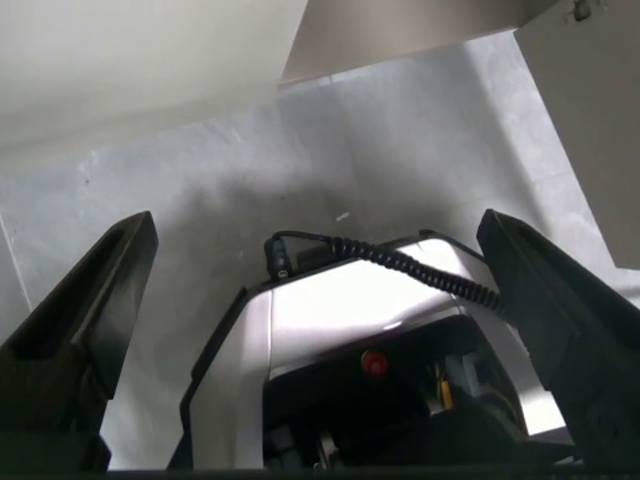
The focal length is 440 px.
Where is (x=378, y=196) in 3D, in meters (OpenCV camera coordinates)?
(0.099, -0.075, 0.767)

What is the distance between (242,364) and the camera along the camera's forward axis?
47.0cm

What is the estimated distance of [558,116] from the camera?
0.70 meters

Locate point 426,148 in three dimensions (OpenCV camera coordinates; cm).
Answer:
(18.5, -16.1, 78.3)

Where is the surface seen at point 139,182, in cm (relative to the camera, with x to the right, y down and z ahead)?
(-28.0, -9.0, 65.6)

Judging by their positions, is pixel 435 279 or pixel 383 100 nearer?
pixel 435 279

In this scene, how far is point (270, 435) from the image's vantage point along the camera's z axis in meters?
0.50

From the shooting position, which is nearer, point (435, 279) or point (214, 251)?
point (435, 279)

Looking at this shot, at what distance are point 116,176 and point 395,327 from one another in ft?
1.52

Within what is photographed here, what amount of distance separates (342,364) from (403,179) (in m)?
0.39

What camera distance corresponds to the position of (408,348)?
0.52 m

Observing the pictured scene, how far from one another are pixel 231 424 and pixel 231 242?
0.31 metres

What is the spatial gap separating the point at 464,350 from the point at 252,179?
40.3 centimetres

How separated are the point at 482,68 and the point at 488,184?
206 millimetres

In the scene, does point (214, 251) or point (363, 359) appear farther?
point (214, 251)

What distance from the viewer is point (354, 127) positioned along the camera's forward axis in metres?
0.74

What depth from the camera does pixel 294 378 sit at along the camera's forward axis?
48.7cm

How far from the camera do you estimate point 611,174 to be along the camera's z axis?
2.152ft

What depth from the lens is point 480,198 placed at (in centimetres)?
82.1

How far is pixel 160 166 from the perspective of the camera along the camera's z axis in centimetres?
66.1

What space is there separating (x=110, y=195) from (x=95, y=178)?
33 mm
